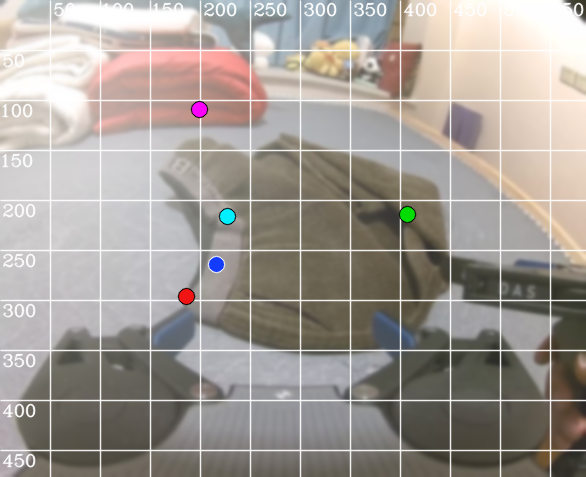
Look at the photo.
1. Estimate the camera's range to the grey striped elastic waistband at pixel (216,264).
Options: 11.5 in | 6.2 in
11.5 in
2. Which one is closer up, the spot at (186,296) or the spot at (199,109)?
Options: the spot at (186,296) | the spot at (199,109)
the spot at (186,296)
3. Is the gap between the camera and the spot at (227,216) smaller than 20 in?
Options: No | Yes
Yes
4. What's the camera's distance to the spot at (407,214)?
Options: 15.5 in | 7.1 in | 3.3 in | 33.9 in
15.5 in
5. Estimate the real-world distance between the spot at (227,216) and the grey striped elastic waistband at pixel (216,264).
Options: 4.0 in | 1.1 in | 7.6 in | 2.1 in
4.0 in
